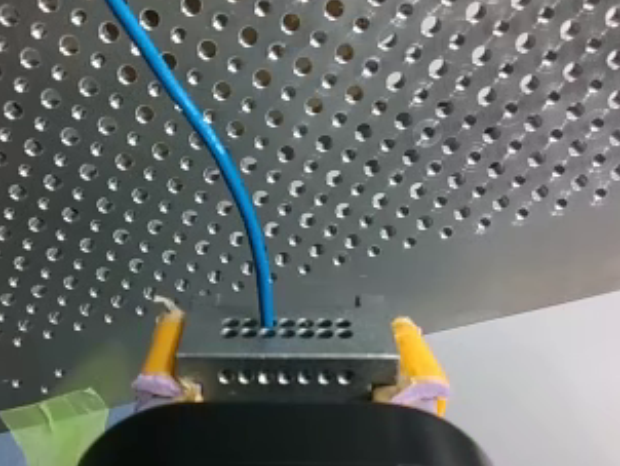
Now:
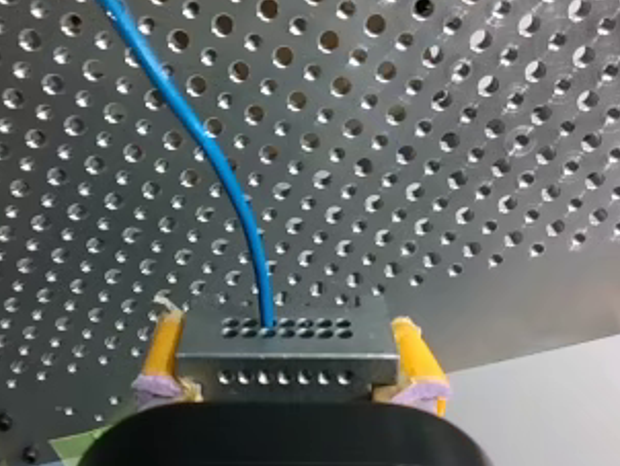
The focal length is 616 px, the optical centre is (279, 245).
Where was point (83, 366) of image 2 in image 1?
[27, 340]
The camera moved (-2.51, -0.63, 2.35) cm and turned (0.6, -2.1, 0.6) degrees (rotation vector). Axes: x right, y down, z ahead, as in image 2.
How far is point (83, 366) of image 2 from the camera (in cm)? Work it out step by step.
Same point in image 1: (27, 340)
Lens distortion: small
Without the rotation = (27, 340) rotated by (-0.6, 2.1, -0.6) degrees = (54, 348)
Shift in x = 54 - 83 = -29 px
Pixels from centre = 54 - 279 = -225 px
Depth = (focal length · move right - pixels from centre · move ahead) / shift = (616 · (-2.51) - (-225) · 2.35) / (-29) = (-1546.16 - (-528.75)) / (-29) = -1017.41 / (-29) = 35.1 cm
